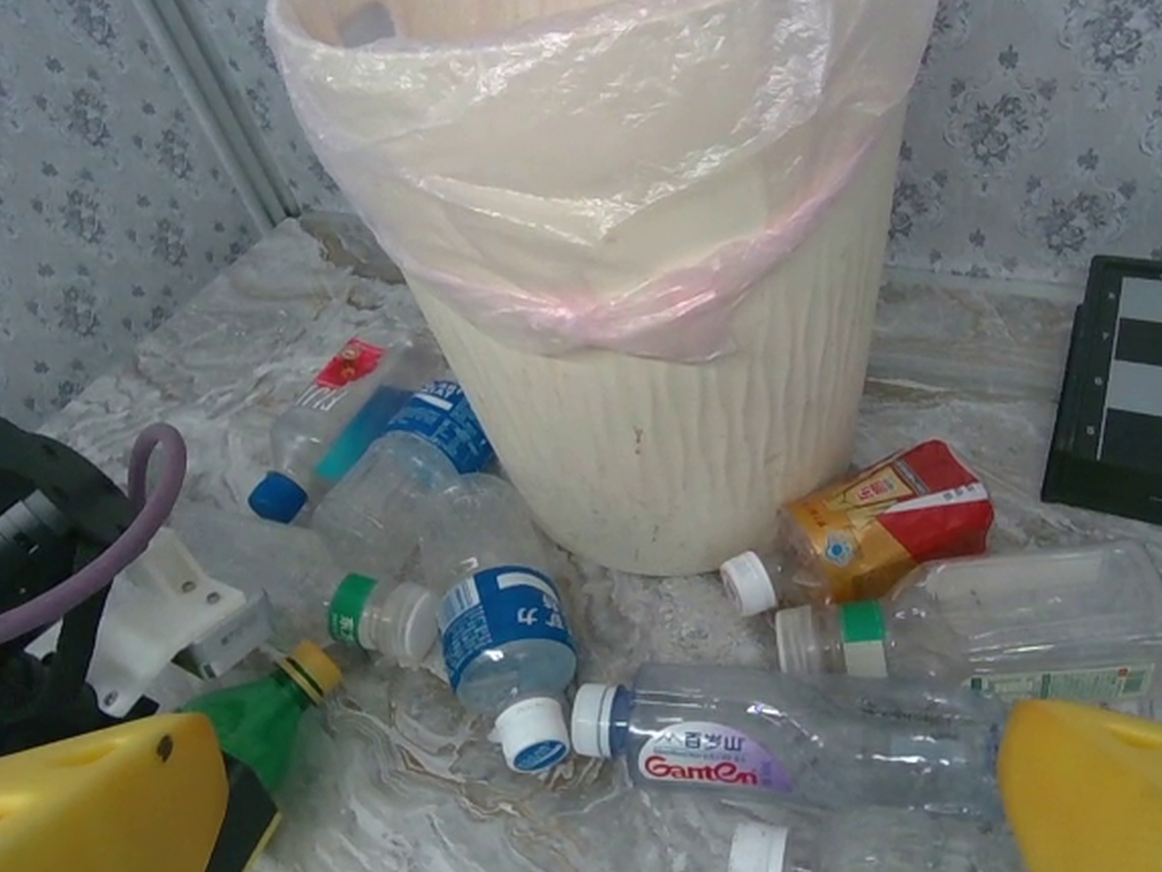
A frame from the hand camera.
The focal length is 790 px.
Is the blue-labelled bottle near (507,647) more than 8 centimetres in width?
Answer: Nope.
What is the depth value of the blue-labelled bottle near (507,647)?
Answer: 36.5 centimetres.
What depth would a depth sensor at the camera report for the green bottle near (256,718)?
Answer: 38.5 centimetres.
